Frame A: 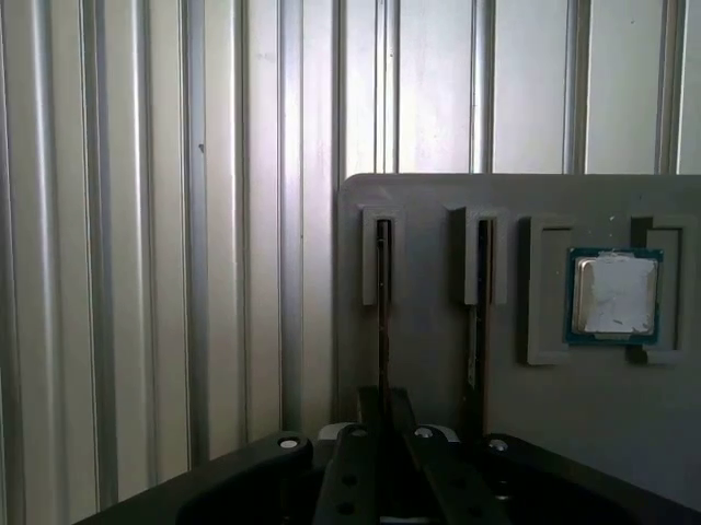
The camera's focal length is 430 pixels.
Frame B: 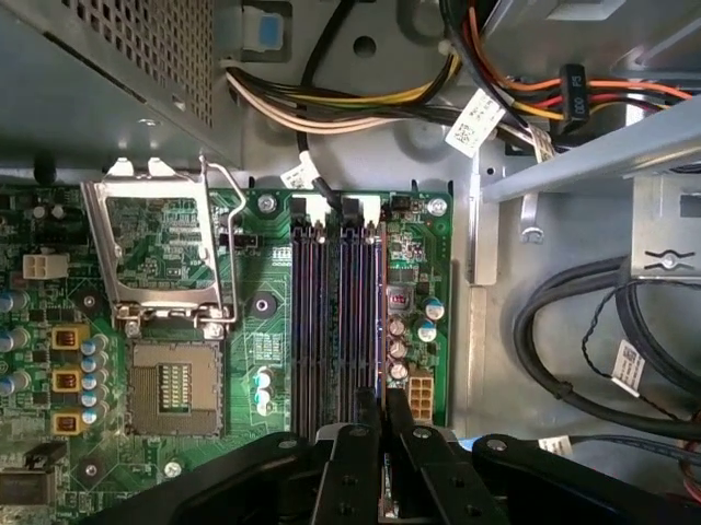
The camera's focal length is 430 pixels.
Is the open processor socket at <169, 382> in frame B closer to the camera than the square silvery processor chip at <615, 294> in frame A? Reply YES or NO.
NO.
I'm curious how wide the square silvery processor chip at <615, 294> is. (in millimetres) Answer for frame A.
Approximately 34 mm.
